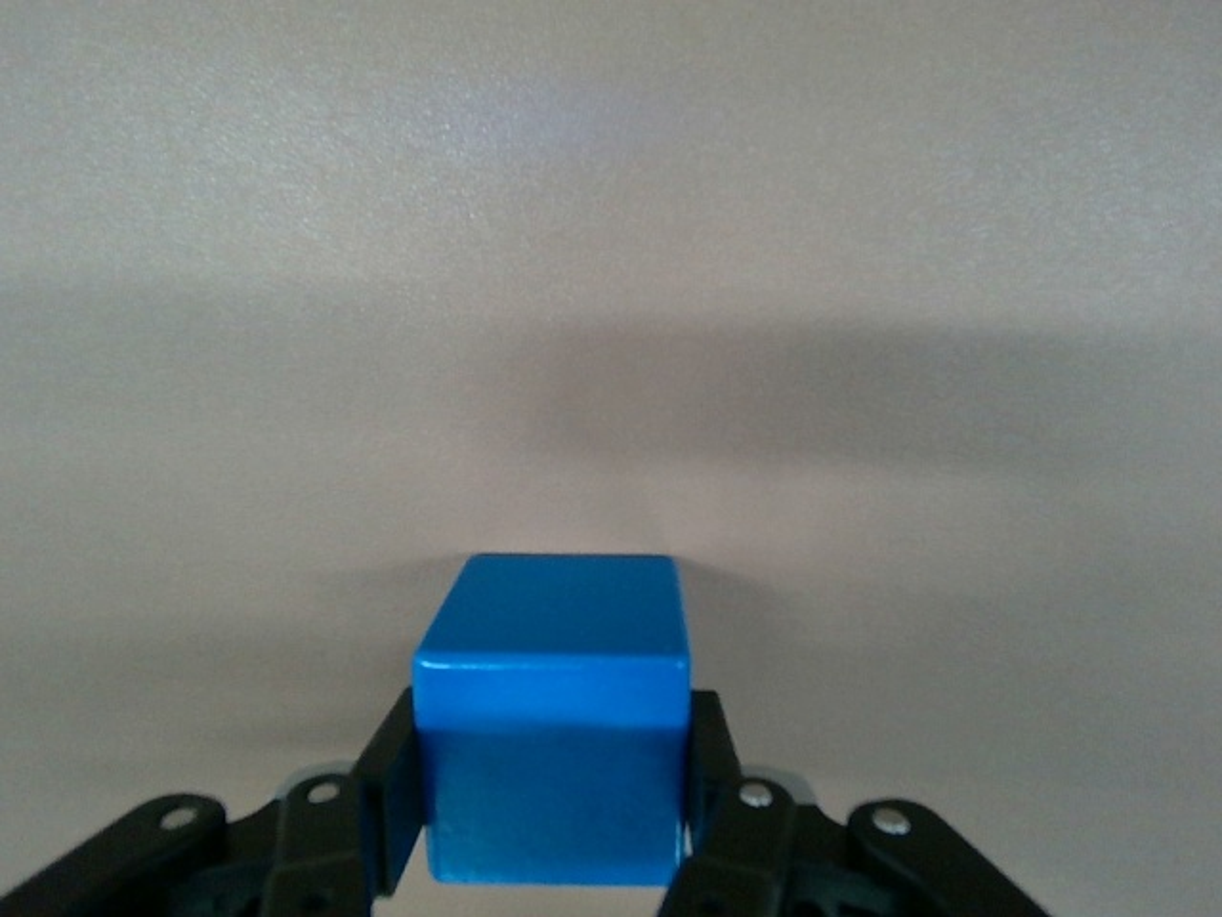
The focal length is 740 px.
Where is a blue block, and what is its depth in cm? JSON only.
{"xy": [554, 663], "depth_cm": 13.4}
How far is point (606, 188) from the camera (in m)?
0.15
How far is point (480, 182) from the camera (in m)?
0.15
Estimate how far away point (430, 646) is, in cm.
13.6
